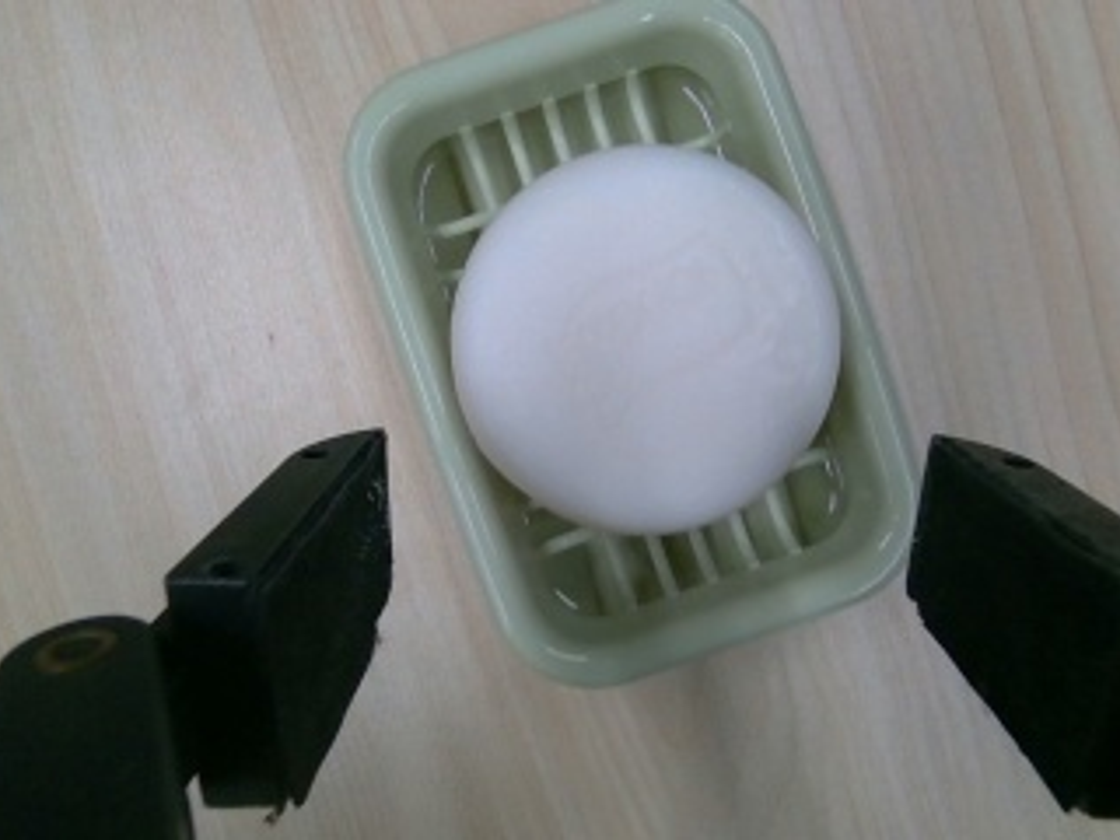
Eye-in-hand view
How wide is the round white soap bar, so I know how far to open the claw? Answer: 2.4 in
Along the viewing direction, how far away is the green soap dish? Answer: 5.5 in
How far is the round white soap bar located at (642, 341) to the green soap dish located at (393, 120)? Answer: 2.5 in
